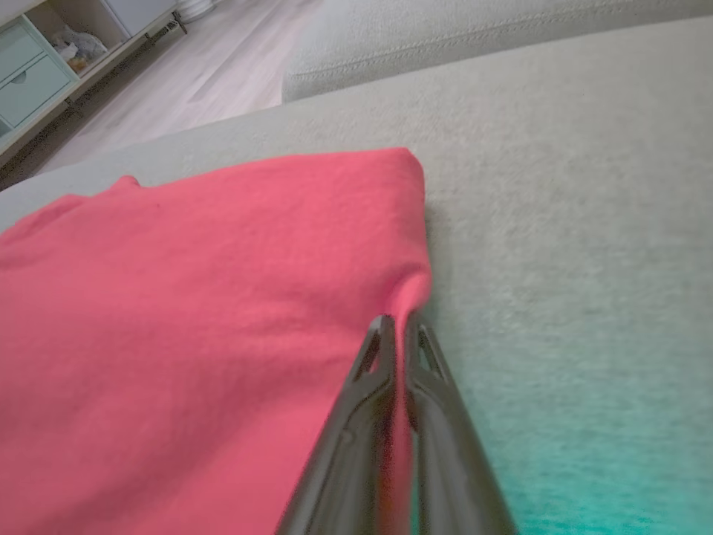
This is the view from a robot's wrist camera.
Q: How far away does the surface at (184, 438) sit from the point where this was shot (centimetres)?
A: 9.7 centimetres
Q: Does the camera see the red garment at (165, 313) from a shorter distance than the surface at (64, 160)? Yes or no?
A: Yes
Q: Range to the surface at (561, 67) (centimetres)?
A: 19.8 centimetres
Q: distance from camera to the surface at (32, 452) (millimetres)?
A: 109 millimetres
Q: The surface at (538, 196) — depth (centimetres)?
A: 13.4 centimetres
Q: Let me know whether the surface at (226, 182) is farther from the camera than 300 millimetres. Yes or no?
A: No
